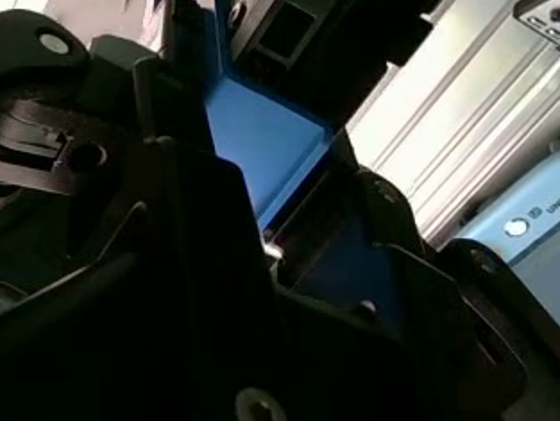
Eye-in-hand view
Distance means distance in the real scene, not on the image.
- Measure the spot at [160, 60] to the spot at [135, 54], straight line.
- ~0.8 cm
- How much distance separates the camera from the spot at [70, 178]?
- ~10.7 cm
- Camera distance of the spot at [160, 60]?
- ~11.9 cm
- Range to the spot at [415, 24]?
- ~12.6 cm
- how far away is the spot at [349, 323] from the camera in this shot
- ~9.5 cm
